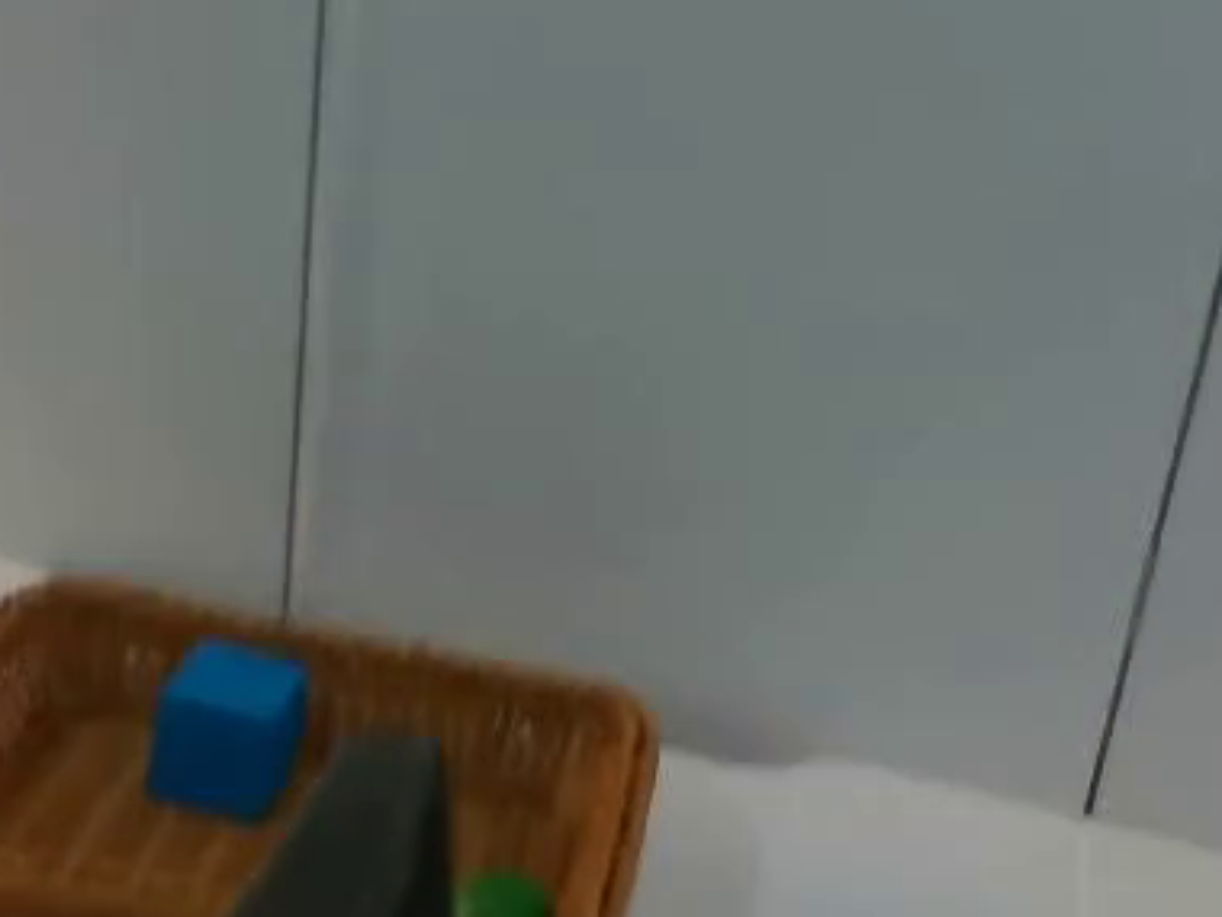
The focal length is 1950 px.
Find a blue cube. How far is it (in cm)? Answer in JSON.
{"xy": [233, 706], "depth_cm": 81.1}
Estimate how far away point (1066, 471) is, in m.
0.863
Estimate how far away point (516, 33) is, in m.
0.855
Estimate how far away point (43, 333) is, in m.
0.973
